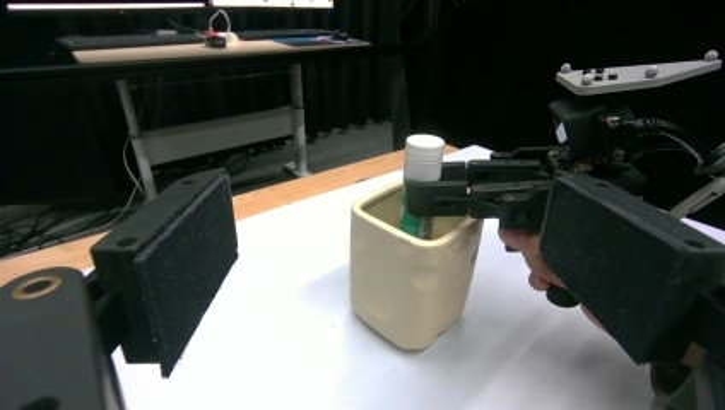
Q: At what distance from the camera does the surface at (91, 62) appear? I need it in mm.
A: about 1005 millimeters
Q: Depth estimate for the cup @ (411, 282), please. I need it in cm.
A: about 25.3 centimeters
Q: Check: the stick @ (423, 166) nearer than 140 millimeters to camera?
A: no
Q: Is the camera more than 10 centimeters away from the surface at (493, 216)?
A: yes
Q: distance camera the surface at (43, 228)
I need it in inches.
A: about 64.0 inches
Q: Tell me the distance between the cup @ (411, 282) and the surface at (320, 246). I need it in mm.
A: about 185 millimeters
